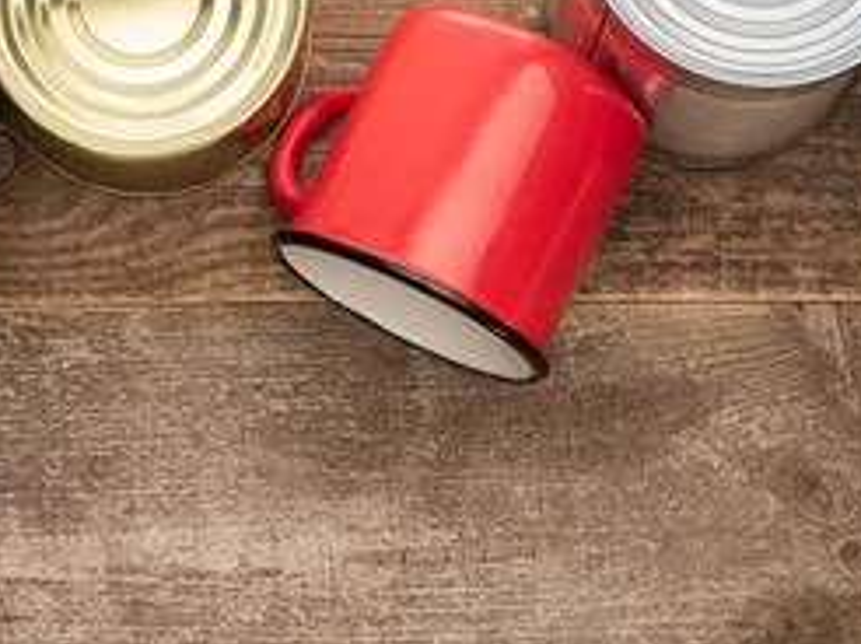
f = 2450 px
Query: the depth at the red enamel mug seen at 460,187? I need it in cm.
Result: 62.9 cm
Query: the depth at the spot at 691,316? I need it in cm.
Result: 69.8 cm
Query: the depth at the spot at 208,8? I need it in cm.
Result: 68.0 cm
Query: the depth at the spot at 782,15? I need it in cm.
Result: 63.2 cm
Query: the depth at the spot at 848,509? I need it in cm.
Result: 69.7 cm
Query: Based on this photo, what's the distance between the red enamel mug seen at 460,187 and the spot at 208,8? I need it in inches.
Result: 4.0 in
